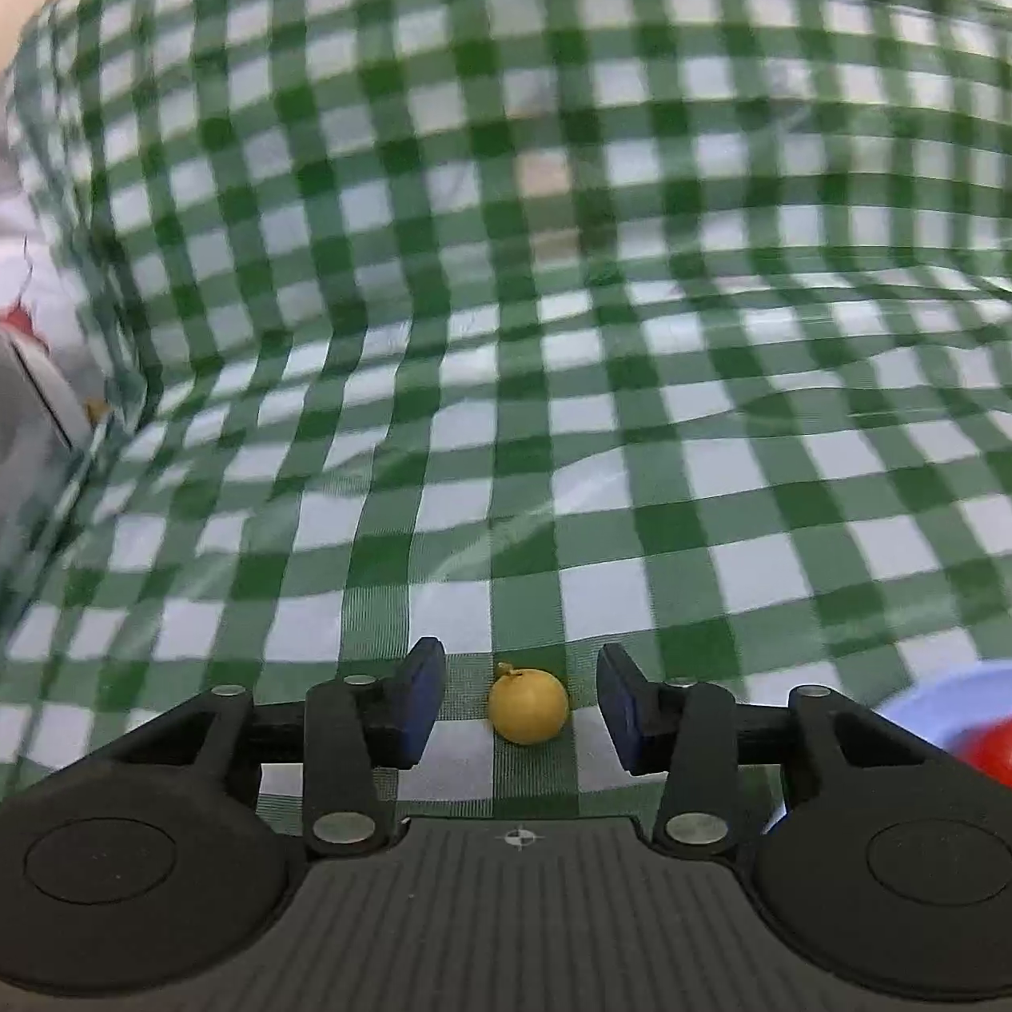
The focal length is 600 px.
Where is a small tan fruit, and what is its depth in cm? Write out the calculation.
Pixel: (528, 702)
Edge pixels: (488, 699), (567, 714)
Size in the image = √((567 - 488)² + (714 - 699)²) = 80 px
Physical size ≈ 2.7 cm
Distance from the camera = focal length · physical size / size in the image = 600 · 2.7 / 80 = 20.2 cm
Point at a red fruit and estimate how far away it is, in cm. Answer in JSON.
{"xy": [1004, 759], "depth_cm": 12.4}
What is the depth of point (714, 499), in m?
0.248
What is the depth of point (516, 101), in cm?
32.6
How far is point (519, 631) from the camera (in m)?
0.225
